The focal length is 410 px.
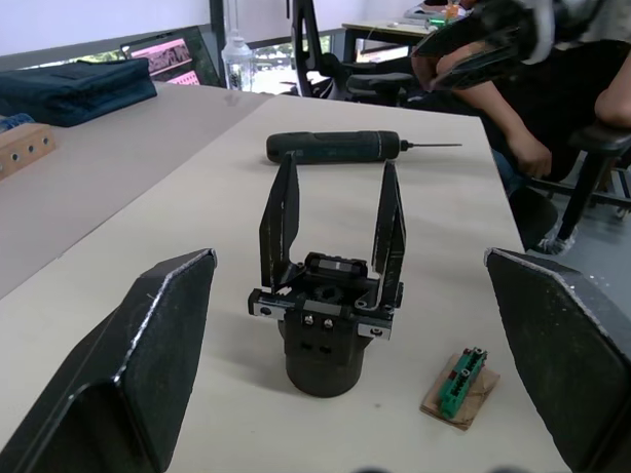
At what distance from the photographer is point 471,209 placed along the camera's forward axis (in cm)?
42.8

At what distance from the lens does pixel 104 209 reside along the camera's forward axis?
0.399 m

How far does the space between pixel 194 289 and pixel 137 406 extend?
0.029 meters

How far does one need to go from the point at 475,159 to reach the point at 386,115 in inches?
8.10

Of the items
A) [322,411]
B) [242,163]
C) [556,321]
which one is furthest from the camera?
[242,163]

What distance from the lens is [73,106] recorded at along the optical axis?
0.556 meters

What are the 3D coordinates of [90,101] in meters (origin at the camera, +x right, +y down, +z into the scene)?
(-0.325, -0.196, 0.587)

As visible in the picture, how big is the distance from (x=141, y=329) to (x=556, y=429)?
0.076 metres

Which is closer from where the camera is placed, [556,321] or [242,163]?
[556,321]

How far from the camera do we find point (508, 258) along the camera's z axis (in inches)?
3.39

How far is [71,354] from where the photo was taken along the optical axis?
0.062 meters

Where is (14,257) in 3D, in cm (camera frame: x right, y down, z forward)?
(-24.6, 1.7, 33.1)

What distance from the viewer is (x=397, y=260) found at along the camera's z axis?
194 mm

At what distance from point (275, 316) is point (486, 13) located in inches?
11.80

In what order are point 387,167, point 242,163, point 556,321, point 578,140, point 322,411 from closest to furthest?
point 556,321 < point 387,167 < point 322,411 < point 242,163 < point 578,140

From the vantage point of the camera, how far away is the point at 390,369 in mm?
253

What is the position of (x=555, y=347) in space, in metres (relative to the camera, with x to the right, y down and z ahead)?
(0.044, 0.020, 0.074)

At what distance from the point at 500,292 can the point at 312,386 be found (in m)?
0.163

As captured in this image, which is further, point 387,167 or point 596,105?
point 596,105

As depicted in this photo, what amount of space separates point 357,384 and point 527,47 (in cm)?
28.8

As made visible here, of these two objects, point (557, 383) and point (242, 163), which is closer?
point (557, 383)

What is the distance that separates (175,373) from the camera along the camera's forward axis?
76mm

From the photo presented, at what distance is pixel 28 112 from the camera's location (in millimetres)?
545
